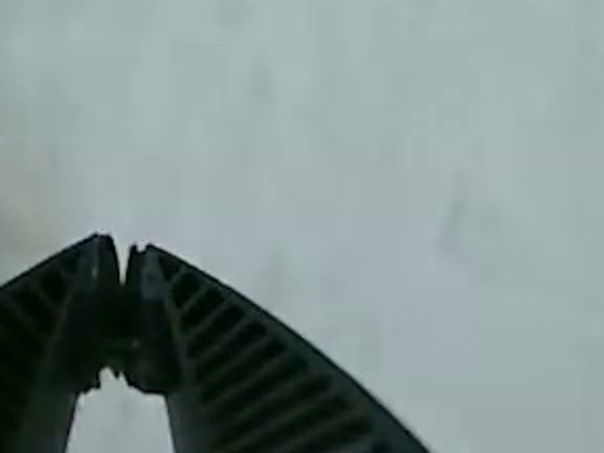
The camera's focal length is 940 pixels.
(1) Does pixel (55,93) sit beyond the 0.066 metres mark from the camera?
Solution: Yes
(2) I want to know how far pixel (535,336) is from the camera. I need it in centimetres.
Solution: Approx. 18.8 centimetres
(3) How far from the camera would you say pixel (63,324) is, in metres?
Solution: Approx. 0.110 metres
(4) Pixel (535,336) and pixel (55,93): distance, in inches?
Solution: Approx. 4.0 inches
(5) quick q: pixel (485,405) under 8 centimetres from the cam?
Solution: No
